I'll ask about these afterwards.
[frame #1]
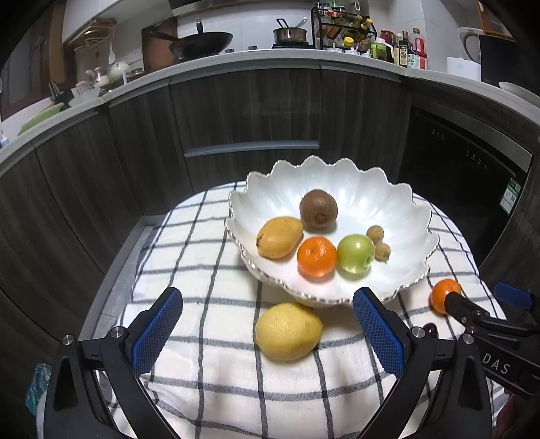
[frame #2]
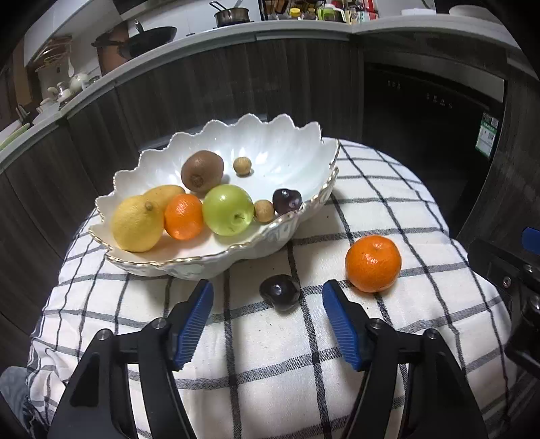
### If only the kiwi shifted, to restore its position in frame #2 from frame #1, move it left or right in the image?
Left

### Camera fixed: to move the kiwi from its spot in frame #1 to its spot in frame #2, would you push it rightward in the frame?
No

